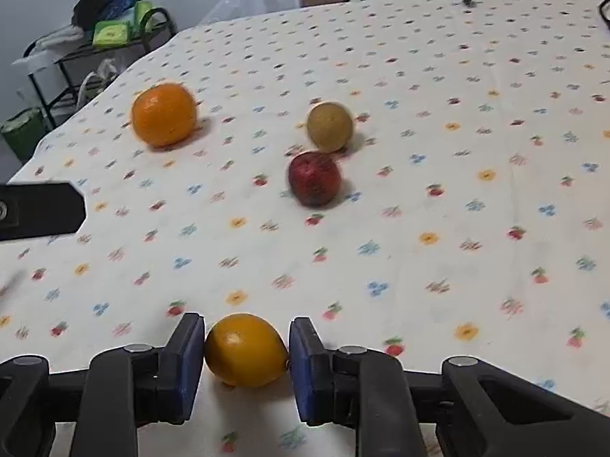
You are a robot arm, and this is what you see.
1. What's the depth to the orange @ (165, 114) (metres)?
0.308 m, roughly.
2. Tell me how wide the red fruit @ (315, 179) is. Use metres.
Best guess: 0.024 m.
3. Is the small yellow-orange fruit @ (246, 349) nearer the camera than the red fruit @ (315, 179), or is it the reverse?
The small yellow-orange fruit is in front.
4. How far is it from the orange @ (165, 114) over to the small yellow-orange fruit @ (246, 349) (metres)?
I'd say 0.205 m.
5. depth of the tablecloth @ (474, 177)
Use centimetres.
About 21.9 cm from the camera.
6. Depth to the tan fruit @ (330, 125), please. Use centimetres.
The camera is 25.7 cm from the tan fruit @ (330, 125).
